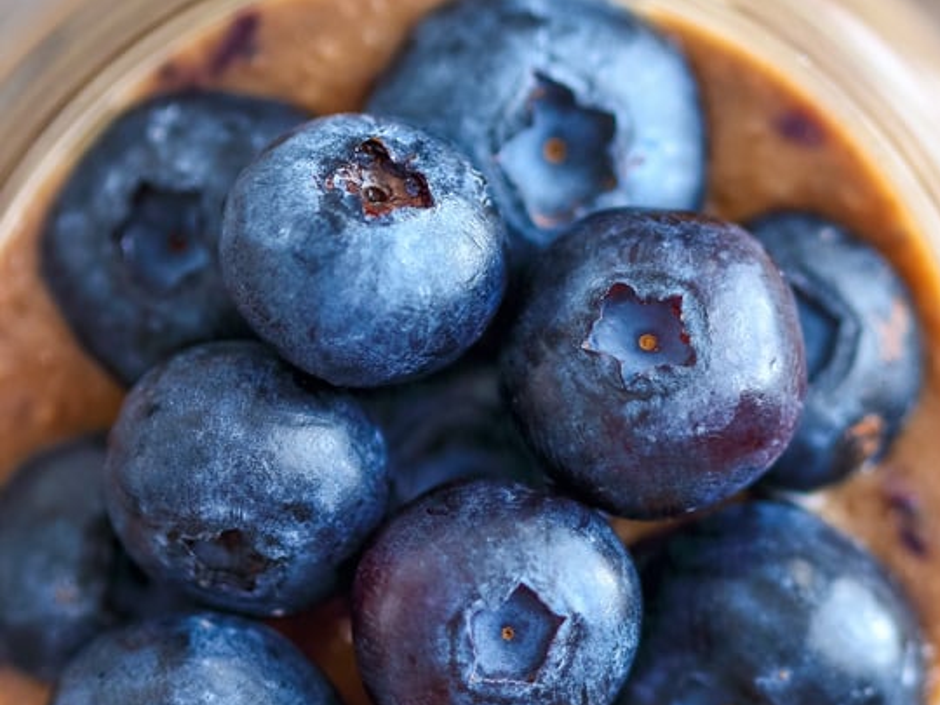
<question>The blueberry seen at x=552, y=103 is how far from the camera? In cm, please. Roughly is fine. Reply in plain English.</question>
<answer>Relative to the camera, the blueberry seen at x=552, y=103 sits at a depth of 14 cm.</answer>
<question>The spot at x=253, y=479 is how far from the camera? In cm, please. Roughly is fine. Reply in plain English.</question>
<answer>Relative to the camera, the spot at x=253, y=479 sits at a depth of 13 cm.</answer>
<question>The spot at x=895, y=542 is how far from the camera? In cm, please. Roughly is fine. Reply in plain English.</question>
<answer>Relative to the camera, the spot at x=895, y=542 sits at a depth of 14 cm.</answer>
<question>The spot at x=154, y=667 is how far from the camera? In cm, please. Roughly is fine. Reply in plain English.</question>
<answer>Relative to the camera, the spot at x=154, y=667 sits at a depth of 13 cm.</answer>
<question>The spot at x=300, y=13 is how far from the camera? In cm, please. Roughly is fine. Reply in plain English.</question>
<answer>Relative to the camera, the spot at x=300, y=13 sits at a depth of 14 cm.</answer>
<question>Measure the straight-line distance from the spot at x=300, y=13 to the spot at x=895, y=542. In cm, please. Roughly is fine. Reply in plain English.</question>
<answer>A straight line from the spot at x=300, y=13 to the spot at x=895, y=542 would be 4 cm long.</answer>
